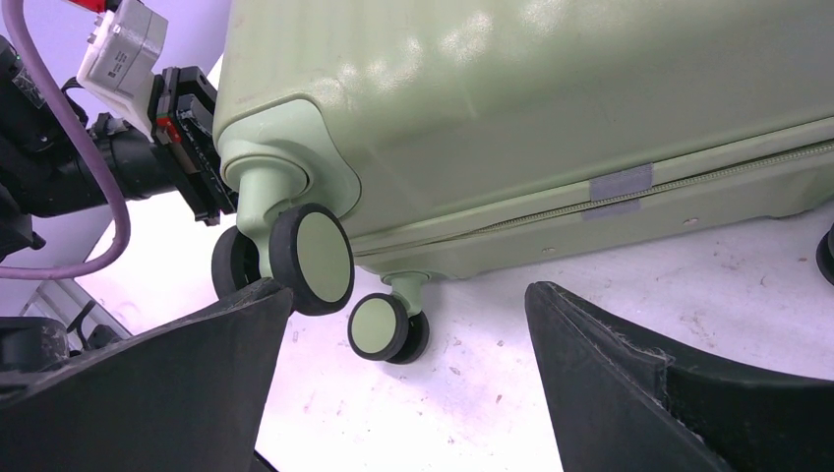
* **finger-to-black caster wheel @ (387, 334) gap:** 19.9 cm
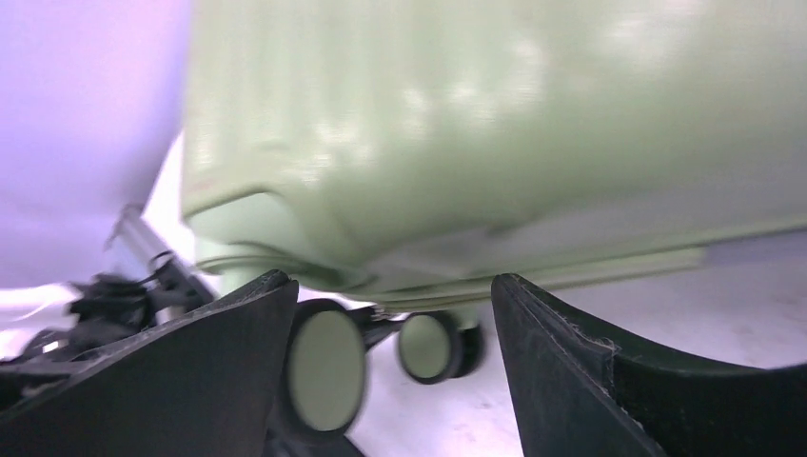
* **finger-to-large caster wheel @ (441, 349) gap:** 17.2 cm
